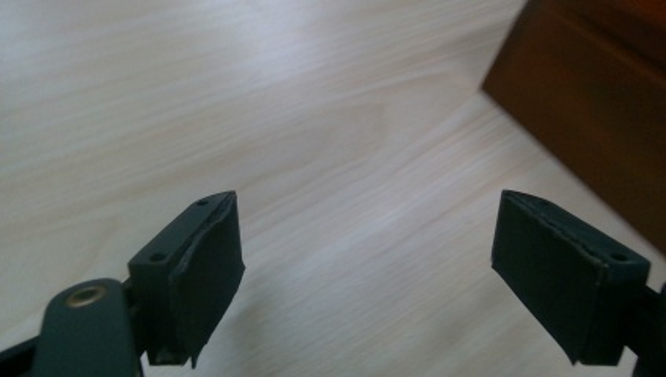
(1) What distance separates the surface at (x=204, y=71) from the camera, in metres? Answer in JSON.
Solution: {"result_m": 0.178}
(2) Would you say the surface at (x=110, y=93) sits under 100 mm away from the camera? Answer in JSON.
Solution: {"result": false}
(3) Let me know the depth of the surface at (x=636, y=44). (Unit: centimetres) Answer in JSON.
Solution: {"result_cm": 11.9}
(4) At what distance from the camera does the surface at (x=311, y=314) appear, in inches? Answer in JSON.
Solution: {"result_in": 4.7}
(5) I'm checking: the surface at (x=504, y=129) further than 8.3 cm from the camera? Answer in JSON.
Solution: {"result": true}
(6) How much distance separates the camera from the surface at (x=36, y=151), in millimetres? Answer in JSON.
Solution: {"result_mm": 147}
